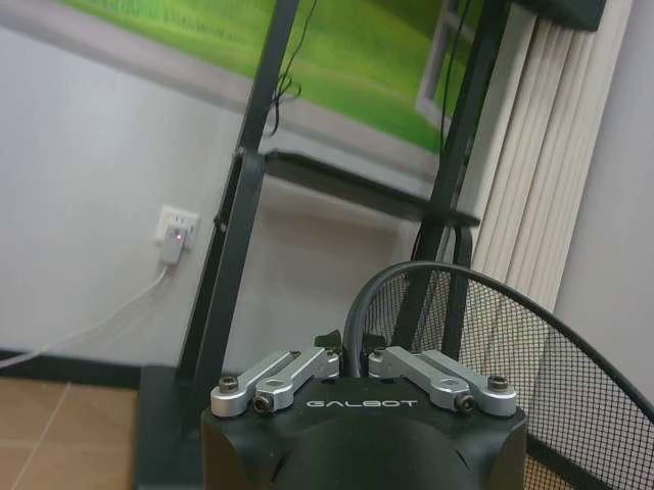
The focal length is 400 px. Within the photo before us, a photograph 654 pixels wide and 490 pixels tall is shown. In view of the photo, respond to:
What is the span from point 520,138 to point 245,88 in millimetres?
720

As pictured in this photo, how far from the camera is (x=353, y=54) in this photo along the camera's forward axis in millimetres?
1019

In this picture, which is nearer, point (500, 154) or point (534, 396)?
point (500, 154)

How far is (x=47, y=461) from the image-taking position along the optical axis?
633mm

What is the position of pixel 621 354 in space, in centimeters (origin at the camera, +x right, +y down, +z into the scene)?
(75.3, 26.6, 102.2)

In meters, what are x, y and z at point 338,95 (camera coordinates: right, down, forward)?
(0.028, -0.395, 1.019)

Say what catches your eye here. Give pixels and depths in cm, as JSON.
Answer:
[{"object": "wall socket", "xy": [177, 228], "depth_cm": 89.9}]

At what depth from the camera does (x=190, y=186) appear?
36.30 inches

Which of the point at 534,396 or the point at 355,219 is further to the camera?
the point at 534,396

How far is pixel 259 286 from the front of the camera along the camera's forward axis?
1.008 metres

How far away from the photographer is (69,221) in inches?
33.20

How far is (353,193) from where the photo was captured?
0.862 m

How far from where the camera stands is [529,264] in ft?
3.687

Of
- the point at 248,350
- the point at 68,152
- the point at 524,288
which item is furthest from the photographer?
the point at 524,288

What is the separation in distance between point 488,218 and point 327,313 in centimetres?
49.7

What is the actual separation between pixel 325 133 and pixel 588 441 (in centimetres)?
105.6

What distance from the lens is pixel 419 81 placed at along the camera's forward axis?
3.595 feet

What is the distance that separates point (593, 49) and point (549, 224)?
50.0 cm
